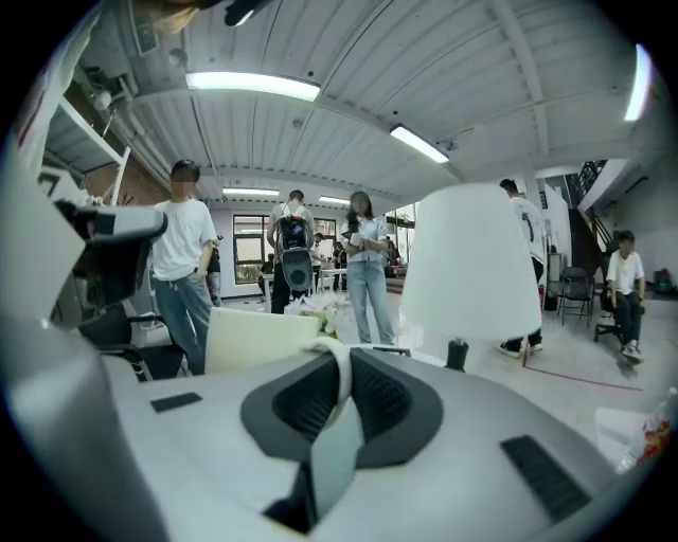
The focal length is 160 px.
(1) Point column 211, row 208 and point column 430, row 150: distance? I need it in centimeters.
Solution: 566.0 cm.
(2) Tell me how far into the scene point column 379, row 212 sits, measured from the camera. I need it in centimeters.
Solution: 520.6 cm.
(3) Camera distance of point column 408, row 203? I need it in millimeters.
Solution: 4684 mm.
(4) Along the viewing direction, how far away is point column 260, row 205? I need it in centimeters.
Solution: 455.9 cm.
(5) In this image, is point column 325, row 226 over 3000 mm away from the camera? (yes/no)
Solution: Yes.
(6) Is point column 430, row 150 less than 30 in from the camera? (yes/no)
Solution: No.
